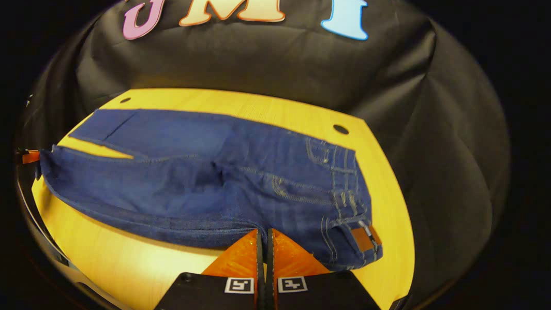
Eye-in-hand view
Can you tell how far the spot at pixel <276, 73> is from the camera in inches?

~20.5 inches

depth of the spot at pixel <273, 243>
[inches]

~4.6 inches

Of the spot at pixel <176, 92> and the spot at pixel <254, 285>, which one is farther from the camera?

The spot at pixel <176, 92>

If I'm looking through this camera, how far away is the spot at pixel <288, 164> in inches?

~12.8 inches

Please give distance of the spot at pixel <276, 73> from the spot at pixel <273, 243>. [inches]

~22.6 inches

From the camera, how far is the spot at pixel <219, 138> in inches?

~13.5 inches

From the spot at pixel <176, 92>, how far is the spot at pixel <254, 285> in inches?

~27.6 inches

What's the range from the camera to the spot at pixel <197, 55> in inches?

~17.5 inches

